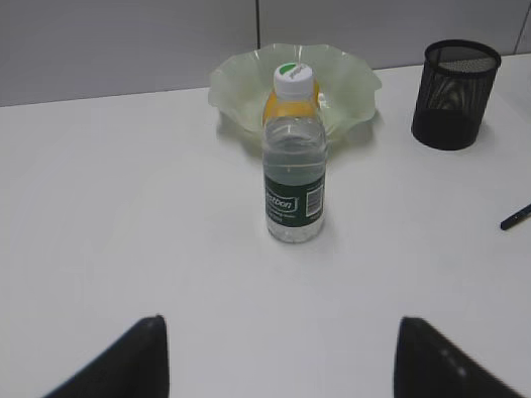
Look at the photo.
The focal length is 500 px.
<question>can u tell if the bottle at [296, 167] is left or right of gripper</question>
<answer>right</answer>
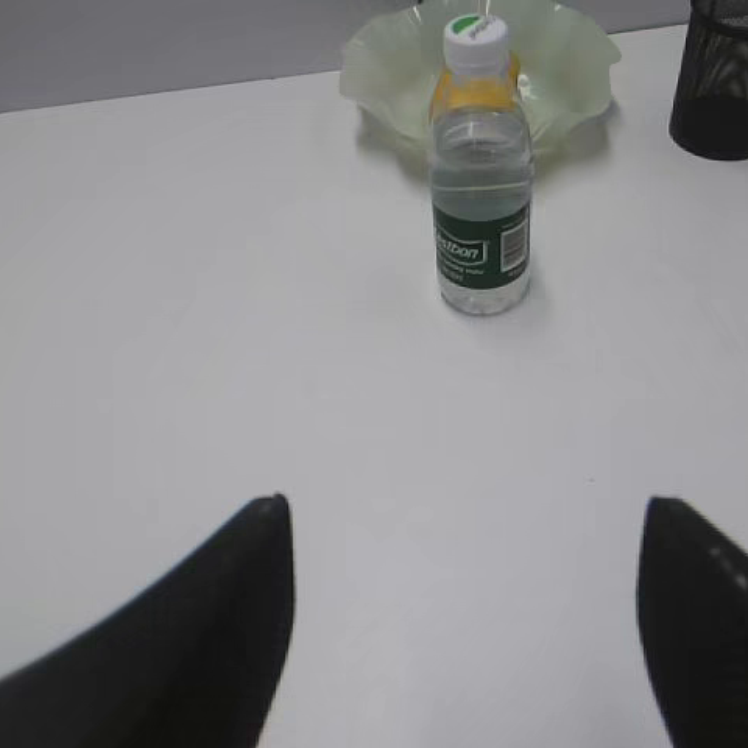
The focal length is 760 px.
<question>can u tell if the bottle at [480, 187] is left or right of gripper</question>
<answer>right</answer>
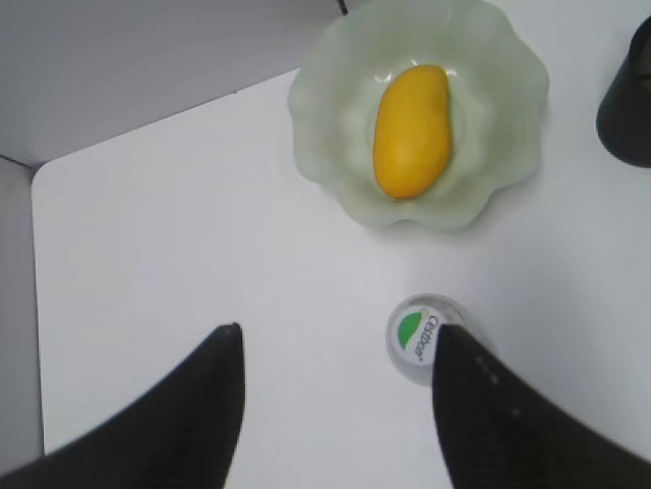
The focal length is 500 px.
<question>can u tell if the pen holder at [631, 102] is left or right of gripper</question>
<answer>right</answer>
